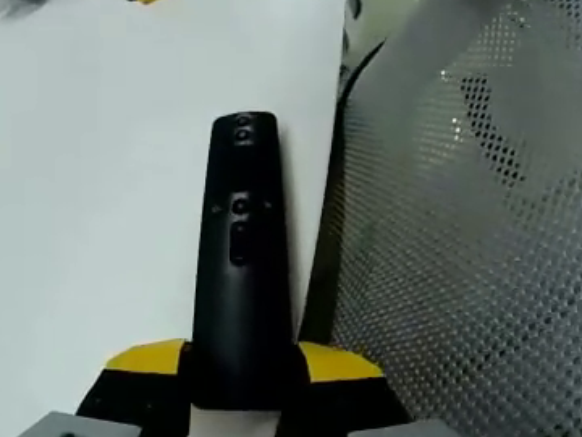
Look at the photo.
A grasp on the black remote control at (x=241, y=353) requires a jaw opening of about 1.3 inches.
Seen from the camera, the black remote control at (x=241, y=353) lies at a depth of 4.1 inches.
